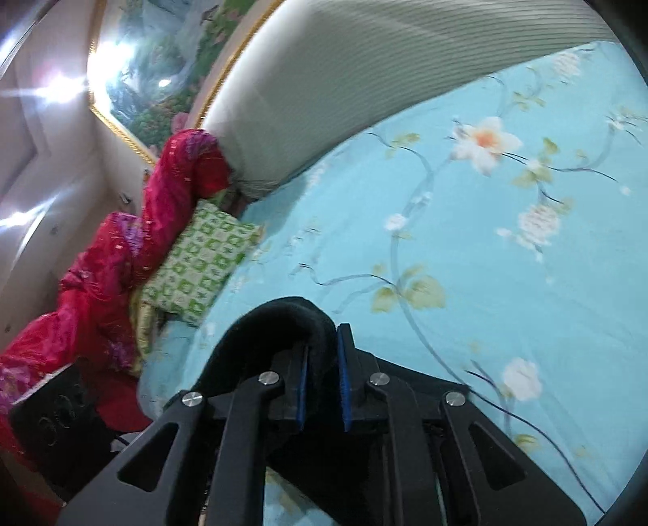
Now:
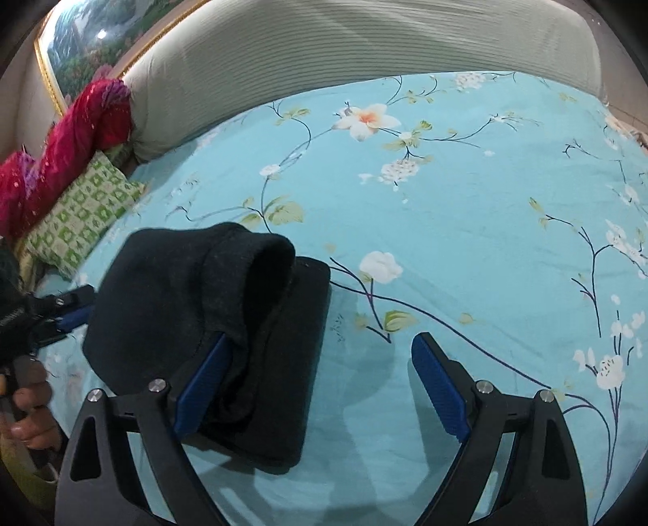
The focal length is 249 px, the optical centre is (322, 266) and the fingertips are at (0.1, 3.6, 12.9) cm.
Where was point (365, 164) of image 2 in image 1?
[499, 213]
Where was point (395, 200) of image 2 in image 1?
[541, 278]
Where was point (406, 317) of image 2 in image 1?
[534, 442]
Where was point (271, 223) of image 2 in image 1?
[411, 306]
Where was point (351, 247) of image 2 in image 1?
[499, 351]
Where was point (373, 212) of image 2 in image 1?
[519, 298]
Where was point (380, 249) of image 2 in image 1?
[523, 355]
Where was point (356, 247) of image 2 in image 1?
[504, 350]
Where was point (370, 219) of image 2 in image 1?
[516, 309]
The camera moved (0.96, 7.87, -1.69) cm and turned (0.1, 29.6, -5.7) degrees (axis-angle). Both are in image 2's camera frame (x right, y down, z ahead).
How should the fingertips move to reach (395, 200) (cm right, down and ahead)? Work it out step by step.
In image 1: (541, 278)
Lens distortion: too large to triangulate
Depth by eye ≈ 20.4 cm
Right of the camera ≈ 6.4 cm
Down from the camera ≈ -5.8 cm
From the fingertips = (right, down, depth) - fingertips = (6.4, -5.8, 20.4) - (0.1, 3.6, 12.9) = (6.3, -9.4, 7.5) cm
Between the fingers? no
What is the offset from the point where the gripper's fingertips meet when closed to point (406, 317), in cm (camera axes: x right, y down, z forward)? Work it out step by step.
In image 1: (534, 442)
Lens distortion: too large to triangulate
Depth by eye ≈ 14.0 cm
Right of the camera ≈ 5.0 cm
Down from the camera ≈ 3.0 cm
From the fingertips = (right, down, depth) - fingertips = (5.0, 3.0, 14.0) - (0.1, 3.6, 12.9) = (4.9, -0.6, 1.1) cm
Between the fingers? maybe
